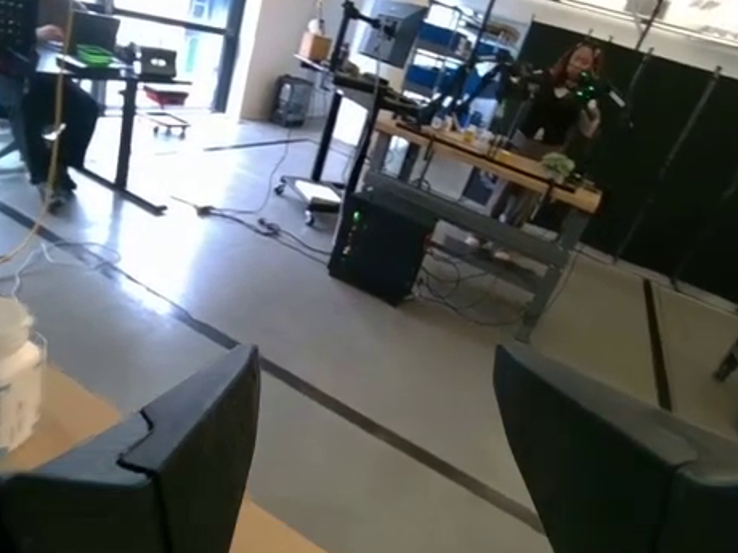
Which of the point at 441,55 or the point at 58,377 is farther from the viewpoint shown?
the point at 441,55

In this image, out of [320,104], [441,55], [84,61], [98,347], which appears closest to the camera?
[98,347]

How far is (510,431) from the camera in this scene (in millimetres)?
99

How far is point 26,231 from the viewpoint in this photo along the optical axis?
233.4cm

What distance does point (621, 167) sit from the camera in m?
3.93

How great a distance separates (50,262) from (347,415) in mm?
1464

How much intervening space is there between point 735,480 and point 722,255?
4640 mm

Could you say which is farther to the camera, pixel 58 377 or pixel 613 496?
pixel 58 377

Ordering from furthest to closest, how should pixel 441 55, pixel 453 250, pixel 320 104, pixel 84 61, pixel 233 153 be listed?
pixel 320 104 → pixel 233 153 → pixel 441 55 → pixel 453 250 → pixel 84 61

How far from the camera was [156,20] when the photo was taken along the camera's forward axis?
165.21 inches

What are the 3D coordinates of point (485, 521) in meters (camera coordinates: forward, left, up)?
(1.684, -0.368, -0.785)

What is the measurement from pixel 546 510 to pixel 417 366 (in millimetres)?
2316

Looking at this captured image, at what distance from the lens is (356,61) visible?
339.2cm

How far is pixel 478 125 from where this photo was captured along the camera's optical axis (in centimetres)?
317.5

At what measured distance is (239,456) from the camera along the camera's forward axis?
8.6 centimetres

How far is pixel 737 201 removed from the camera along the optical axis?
12.394 feet

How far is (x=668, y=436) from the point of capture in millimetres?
68

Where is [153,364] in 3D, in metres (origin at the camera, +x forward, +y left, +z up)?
(1.829, 0.784, -0.319)

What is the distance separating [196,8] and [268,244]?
2814mm

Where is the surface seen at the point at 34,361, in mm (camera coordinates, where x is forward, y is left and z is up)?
(279, 188, -48)

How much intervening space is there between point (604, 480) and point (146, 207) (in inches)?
125.95

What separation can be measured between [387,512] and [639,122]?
11.188 feet
